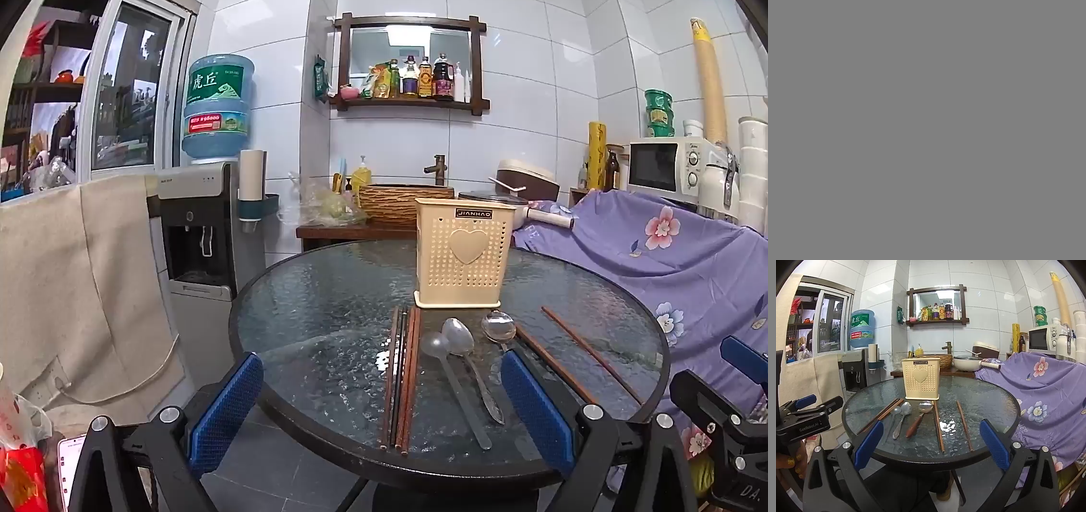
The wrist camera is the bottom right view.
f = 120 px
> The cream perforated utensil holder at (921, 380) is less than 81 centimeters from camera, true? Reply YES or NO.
YES
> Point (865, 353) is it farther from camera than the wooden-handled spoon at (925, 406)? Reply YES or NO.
YES
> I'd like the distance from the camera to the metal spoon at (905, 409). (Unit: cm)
35.8 centimeters
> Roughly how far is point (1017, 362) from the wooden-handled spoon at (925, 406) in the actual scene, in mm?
1046 millimeters
